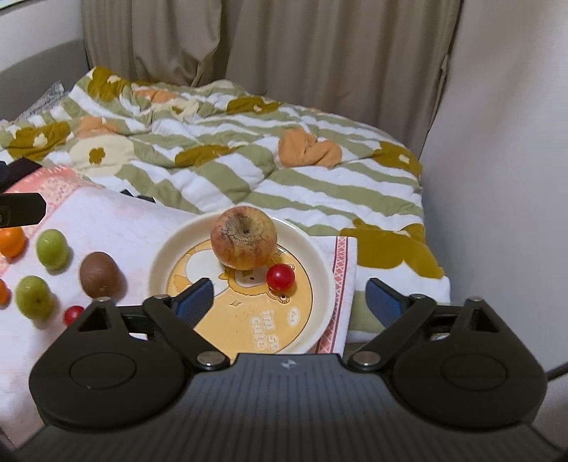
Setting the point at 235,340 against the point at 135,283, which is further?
the point at 135,283

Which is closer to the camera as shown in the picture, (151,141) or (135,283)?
(135,283)

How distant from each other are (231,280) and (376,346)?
0.807ft

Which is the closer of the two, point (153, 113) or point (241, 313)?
point (241, 313)

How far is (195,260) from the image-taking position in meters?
0.30

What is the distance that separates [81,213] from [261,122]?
800mm

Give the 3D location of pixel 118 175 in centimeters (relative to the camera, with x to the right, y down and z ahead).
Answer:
(-51.1, -13.4, 67.4)

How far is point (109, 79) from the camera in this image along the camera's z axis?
2.969ft

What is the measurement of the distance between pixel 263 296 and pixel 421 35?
50.58 inches

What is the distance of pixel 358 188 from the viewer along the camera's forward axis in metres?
0.76

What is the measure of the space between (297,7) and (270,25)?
0.545 ft

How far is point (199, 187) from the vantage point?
2.047ft

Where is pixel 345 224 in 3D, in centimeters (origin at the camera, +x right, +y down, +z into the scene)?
(12.9, 0.9, 58.0)

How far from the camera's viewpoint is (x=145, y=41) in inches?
41.40

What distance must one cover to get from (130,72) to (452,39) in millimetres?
1752

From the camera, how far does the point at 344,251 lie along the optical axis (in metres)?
0.36

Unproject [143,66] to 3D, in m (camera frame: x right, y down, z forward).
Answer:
(-0.826, -0.877, 1.165)

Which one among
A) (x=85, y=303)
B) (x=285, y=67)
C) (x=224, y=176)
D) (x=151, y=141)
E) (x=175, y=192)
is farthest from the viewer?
(x=285, y=67)

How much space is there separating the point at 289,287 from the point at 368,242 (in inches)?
10.99

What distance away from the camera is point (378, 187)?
2.526 ft

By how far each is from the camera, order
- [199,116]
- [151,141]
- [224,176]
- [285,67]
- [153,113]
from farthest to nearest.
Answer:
[285,67]
[199,116]
[153,113]
[151,141]
[224,176]

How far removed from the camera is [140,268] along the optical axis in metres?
0.28

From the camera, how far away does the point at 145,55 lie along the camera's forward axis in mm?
1107
